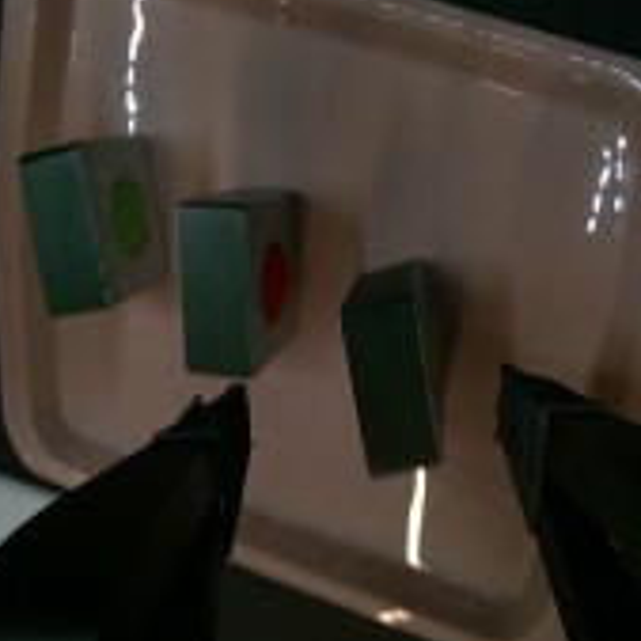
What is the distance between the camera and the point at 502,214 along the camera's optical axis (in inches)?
8.01

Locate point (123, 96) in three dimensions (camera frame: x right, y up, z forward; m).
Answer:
(-0.076, 0.064, 0.232)

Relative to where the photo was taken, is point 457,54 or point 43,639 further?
point 457,54

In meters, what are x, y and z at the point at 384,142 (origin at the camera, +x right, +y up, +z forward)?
(0.023, 0.047, 0.209)

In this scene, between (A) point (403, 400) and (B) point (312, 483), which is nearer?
(A) point (403, 400)

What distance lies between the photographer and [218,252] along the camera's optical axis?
185 millimetres

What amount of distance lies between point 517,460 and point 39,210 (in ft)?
0.55

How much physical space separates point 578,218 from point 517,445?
0.304 ft

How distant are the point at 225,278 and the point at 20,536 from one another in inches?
4.24

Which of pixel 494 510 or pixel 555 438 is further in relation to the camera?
pixel 494 510

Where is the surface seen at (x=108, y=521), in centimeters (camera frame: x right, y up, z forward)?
(-3.1, -2.2, 8.7)

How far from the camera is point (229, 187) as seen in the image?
8.96 inches

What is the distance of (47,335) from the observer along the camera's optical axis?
10.35 inches

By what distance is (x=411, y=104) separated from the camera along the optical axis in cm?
20.4

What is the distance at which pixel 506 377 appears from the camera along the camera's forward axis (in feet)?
0.44

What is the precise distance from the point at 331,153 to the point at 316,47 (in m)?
0.03

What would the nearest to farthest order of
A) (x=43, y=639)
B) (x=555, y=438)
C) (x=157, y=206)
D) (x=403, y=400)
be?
(x=43, y=639)
(x=555, y=438)
(x=403, y=400)
(x=157, y=206)

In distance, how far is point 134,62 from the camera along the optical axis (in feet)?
0.75

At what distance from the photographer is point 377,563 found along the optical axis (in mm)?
240

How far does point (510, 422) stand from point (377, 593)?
12.1 cm

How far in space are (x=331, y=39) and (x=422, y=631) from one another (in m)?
0.17

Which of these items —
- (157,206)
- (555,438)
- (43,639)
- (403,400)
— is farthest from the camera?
(157,206)

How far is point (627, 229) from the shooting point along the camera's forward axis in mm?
192
